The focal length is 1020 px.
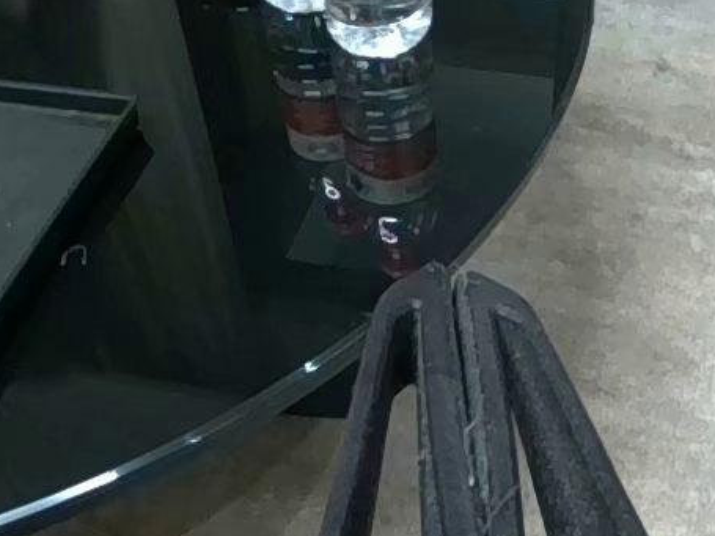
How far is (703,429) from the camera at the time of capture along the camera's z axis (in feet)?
2.995

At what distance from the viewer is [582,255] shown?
1083 millimetres

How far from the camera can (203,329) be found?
1.584 ft

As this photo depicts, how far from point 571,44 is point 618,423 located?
42.9 centimetres

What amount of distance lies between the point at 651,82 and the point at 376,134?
2.654 feet

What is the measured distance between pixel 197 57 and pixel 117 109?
0.077 meters

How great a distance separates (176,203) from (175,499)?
443mm

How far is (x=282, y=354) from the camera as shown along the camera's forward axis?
1.530ft

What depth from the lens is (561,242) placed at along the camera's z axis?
3.596ft

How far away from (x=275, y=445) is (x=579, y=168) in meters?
0.497

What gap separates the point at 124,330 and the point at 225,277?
0.184ft

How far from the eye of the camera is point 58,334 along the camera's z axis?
0.489 metres

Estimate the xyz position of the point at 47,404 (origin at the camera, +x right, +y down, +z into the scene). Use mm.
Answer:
(-141, 63, 459)

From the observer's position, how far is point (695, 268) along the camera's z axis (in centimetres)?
106.0

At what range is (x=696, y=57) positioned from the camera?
1311mm

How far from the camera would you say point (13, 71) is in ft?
2.151

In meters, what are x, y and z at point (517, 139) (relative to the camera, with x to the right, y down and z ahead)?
(0.089, -0.071, 0.568)

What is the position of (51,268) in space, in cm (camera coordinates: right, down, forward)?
(-15.8, 0.1, 52.5)
